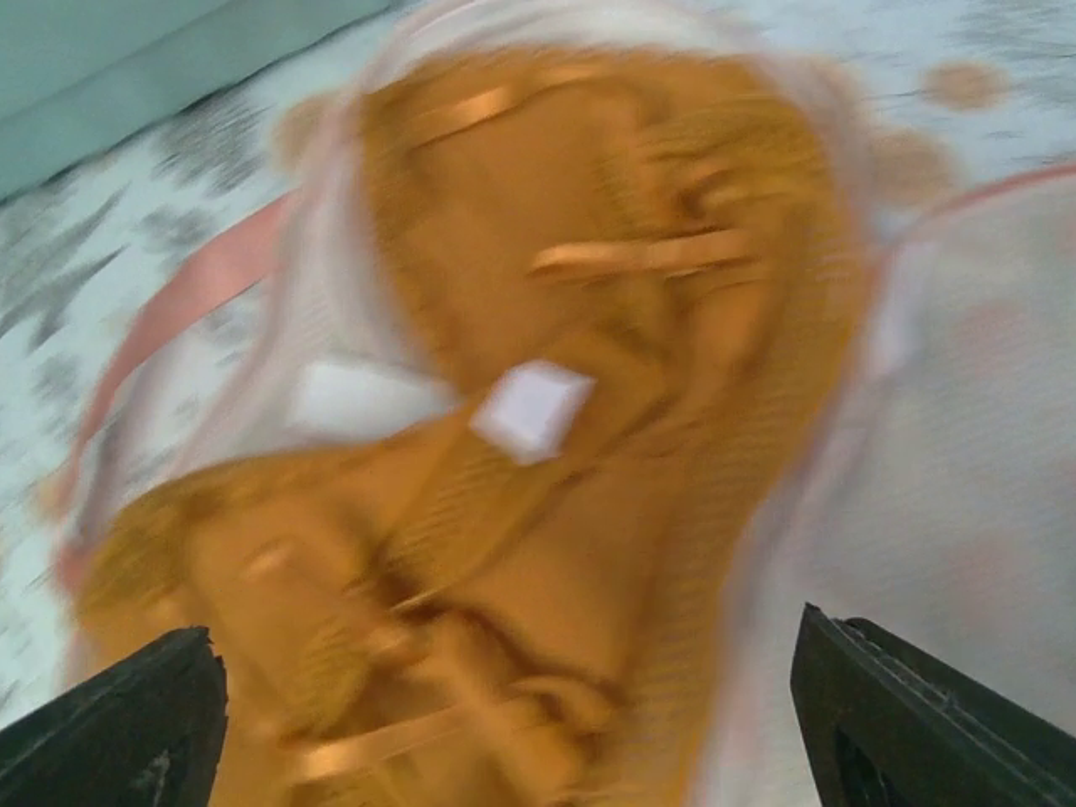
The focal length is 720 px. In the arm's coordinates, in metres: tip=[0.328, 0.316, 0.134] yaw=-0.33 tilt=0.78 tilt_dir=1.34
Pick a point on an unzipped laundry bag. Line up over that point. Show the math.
Unzipped laundry bag: pixel (1038, 437)
Going straight down, the gripper lands at: (562, 664)
Gap right in the image: about 0.138 m
Gap up in the image: about 0.061 m
Image right, in the arm's axes = (cos(yaw), sin(yaw)) = (cos(-0.33), sin(-0.33)) = (0.946, -0.324)
Image up, in the arm's axes = (-sin(yaw), cos(yaw)) = (0.324, 0.946)
Move = gap right * image right + gap up * image up = 0.138 * (0.946, -0.324) + 0.061 * (0.324, 0.946) = (0.150, 0.013) m
New position = tip + move = (0.328, 0.316) + (0.150, 0.013) = (0.478, 0.329) m
Distance to move = sqrt(0.150^2 + 0.013^2) = 0.151 m
Lined up already (within 0.02 m)? 0.151 >= 0.02, so no
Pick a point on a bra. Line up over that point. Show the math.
Bra: pixel (634, 422)
Going straight down, the gripper lands at: (562, 664)
Gap right in the image: about 0.020 m
Gap up in the image: about 0.059 m
Image right, in the arm's axes = (cos(yaw), sin(yaw)) = (cos(-0.33), sin(-0.33)) = (0.946, -0.324)
Image up, in the arm's axes = (-sin(yaw), cos(yaw)) = (0.324, 0.946)
Move = gap right * image right + gap up * image up = 0.020 * (0.946, -0.324) + 0.059 * (0.324, 0.946) = (0.038, 0.049) m
New position = tip + move = (0.328, 0.316) + (0.038, 0.049) = (0.366, 0.365) m
Distance to move = sqrt(0.038^2 + 0.049^2) = 0.062 m
Lined up already (within 0.02 m)? 0.062 >= 0.02, so no
